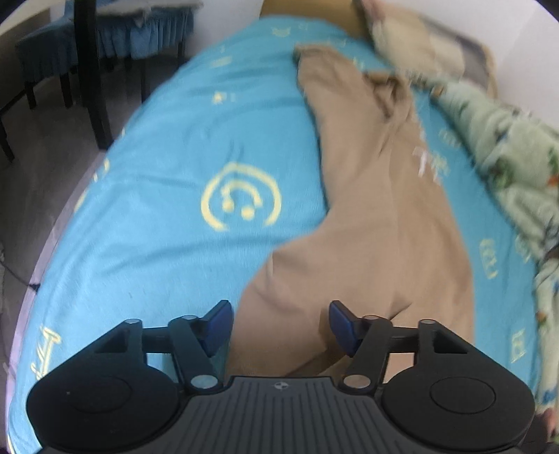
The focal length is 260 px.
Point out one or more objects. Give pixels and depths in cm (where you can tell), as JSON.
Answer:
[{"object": "blue bedsheet", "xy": [157, 227], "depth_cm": 19.4}, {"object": "tan garment", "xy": [384, 217]}]

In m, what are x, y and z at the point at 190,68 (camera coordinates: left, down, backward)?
(0.156, -0.300, -0.352)

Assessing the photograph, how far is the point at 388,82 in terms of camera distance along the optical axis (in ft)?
1.334

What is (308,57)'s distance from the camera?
377 millimetres

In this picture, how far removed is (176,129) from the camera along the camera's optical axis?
0.254 m

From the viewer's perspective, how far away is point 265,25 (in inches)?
21.16

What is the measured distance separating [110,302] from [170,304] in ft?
0.157

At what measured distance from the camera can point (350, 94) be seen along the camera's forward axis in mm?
331

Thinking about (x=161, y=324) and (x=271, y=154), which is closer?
(x=161, y=324)

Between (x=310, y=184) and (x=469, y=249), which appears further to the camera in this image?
(x=469, y=249)

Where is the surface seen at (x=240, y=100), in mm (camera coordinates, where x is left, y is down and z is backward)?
(54, -186, -299)

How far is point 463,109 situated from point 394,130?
1.245ft

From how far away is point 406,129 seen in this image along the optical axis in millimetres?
353

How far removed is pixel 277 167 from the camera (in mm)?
252

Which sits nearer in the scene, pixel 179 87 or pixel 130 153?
pixel 130 153

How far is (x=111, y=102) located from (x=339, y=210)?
46.00 inches

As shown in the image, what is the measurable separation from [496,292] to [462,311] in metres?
0.131

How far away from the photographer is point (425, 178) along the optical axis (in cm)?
30.5
